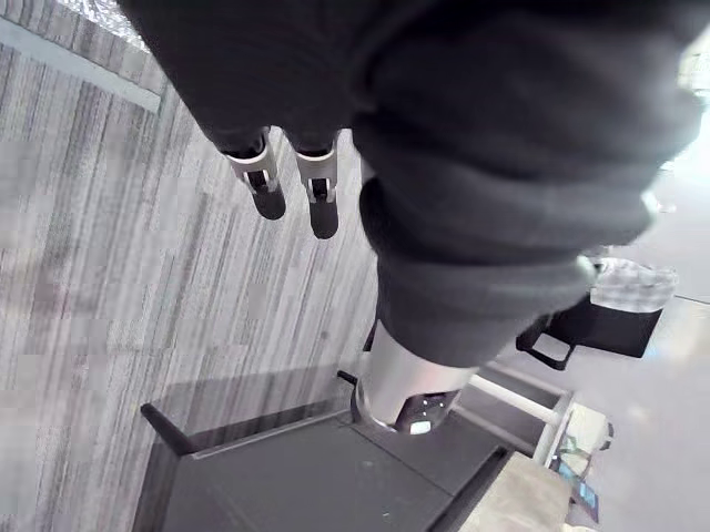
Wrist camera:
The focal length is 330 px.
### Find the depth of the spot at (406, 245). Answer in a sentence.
Seen from the camera, the spot at (406, 245) lies at a depth of 0.060m.

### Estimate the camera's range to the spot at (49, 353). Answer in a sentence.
The range from the camera to the spot at (49, 353) is 0.576m.

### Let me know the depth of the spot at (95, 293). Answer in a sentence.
Relative to the camera, the spot at (95, 293) sits at a depth of 0.602m.

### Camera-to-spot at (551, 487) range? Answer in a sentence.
The estimated depth of the spot at (551, 487) from the camera is 0.799m.

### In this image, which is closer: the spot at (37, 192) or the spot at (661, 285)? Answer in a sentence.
In this photo, of the spot at (37, 192) and the spot at (661, 285), the one closer to the camera is the spot at (37, 192).

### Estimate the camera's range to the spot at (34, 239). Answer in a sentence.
The estimated depth of the spot at (34, 239) from the camera is 0.522m.

